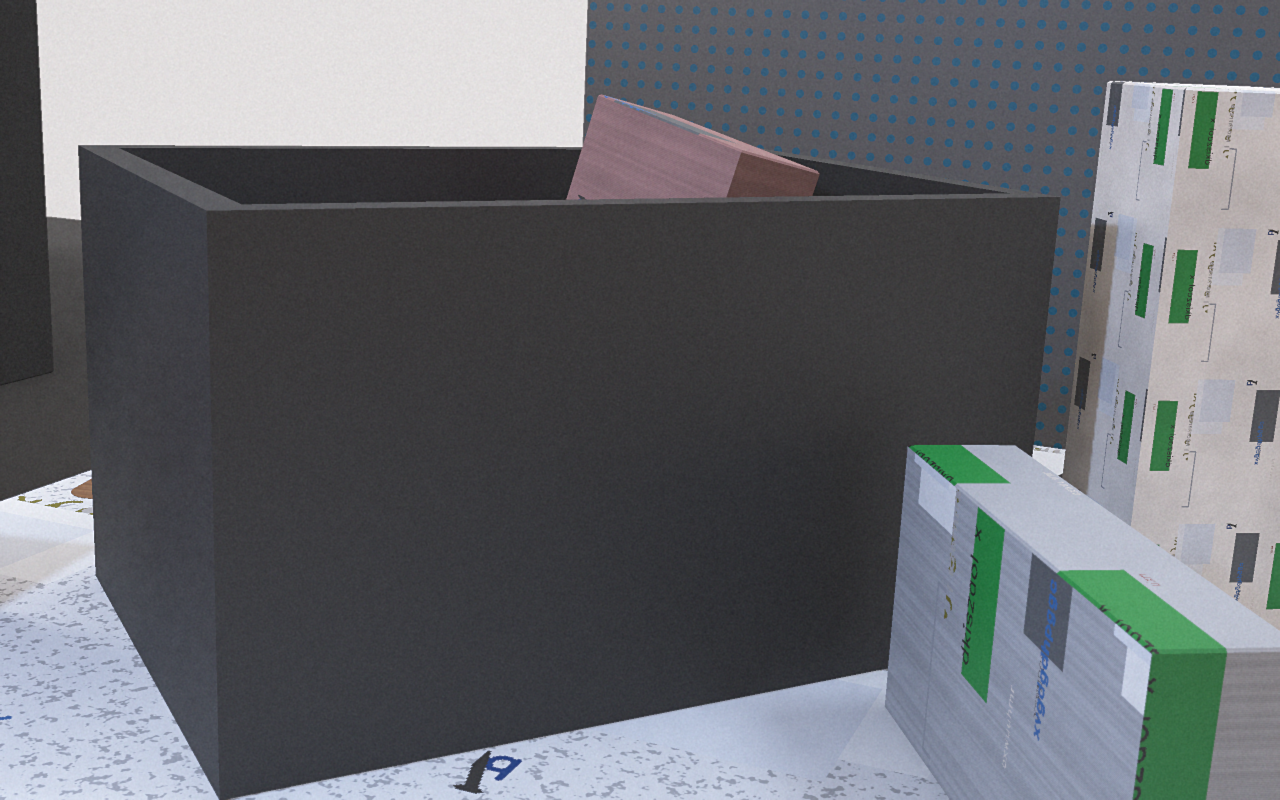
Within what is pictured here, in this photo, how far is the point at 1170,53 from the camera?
1077 millimetres

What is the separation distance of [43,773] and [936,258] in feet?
1.074

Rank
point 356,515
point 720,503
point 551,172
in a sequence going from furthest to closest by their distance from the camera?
point 551,172 > point 720,503 > point 356,515

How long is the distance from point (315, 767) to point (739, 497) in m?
0.159

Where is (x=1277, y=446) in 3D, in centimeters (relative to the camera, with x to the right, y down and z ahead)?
(23.1, 1.7, 55.5)

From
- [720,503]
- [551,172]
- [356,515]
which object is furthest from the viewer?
[551,172]

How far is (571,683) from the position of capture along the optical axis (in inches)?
19.33

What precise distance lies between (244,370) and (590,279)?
10.7 cm

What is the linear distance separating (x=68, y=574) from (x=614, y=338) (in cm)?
27.7

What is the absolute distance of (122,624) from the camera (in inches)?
22.24

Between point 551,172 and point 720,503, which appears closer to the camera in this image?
point 720,503

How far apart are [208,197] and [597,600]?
172mm

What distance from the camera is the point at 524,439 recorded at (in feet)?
1.517

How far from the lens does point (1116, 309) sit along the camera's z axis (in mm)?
564

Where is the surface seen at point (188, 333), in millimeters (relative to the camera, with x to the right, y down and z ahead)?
(-127, -19, 431)

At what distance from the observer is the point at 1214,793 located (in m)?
0.349

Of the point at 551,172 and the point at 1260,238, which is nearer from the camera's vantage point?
the point at 1260,238

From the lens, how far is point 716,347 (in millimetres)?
488

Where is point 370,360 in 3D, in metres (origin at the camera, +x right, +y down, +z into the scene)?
(-0.076, -0.011, 0.433)

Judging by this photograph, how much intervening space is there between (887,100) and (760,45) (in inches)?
4.31

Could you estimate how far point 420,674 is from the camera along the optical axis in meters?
0.464

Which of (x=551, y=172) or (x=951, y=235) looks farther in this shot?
(x=551, y=172)

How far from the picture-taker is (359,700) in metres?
0.456
